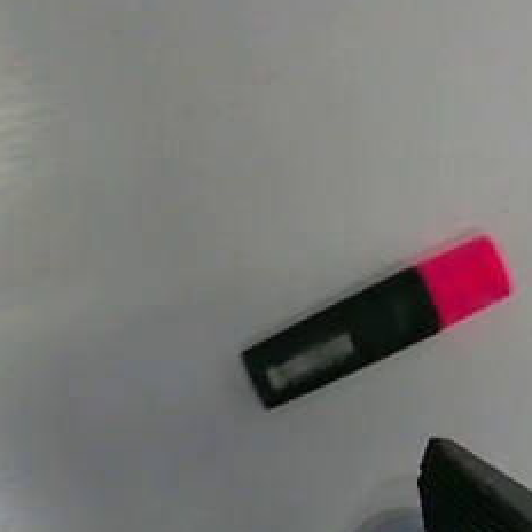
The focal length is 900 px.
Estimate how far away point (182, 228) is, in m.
0.325
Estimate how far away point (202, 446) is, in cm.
33.5
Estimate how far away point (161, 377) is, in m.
0.329
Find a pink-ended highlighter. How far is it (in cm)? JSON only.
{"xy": [457, 283], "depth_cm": 33.6}
